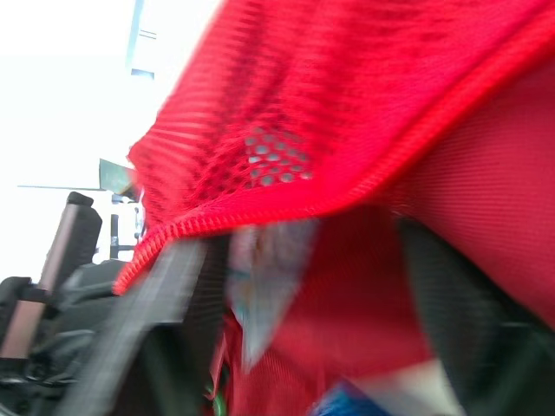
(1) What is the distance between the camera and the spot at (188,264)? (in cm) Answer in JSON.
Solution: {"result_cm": 6.4}
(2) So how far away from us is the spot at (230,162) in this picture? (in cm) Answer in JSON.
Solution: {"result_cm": 8.3}
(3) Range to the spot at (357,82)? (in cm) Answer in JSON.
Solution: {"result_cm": 7.4}
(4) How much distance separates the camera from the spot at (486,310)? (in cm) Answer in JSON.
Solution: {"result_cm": 6.1}
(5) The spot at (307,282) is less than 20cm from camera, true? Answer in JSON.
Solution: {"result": true}
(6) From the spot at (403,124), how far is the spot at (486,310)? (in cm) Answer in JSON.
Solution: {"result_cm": 3.8}
